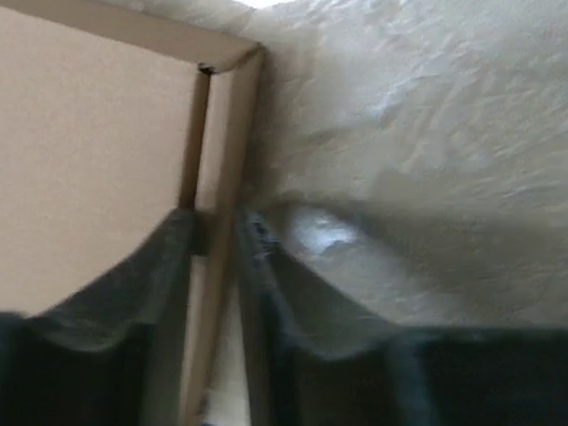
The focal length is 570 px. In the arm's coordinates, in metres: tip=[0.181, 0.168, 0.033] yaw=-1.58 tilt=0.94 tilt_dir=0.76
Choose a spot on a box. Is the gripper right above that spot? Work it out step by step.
Box: pixel (9, 131)
Going straight down, the gripper lands at: (208, 219)
Error right in the image: about -0.062 m
Error up in the image: about 0.017 m
Image right, in the arm's axes = (cos(yaw), sin(yaw)) = (cos(-1.58), sin(-1.58)) = (-0.009, -1.000)
Image up, in the arm's axes = (-sin(yaw), cos(yaw)) = (1.000, -0.009)
Move = error right * image right + error up * image up = -0.062 * (-0.009, -1.000) + 0.017 * (1.000, -0.009) = (0.018, 0.062) m
New position = tip + move = (0.181, 0.168) + (0.018, 0.062) = (0.199, 0.230) m
Length of the move = sqrt(0.018^2 + 0.062^2) = 0.065 m
Lined up (within 0.02 m)? 0.065 >= 0.02, so no
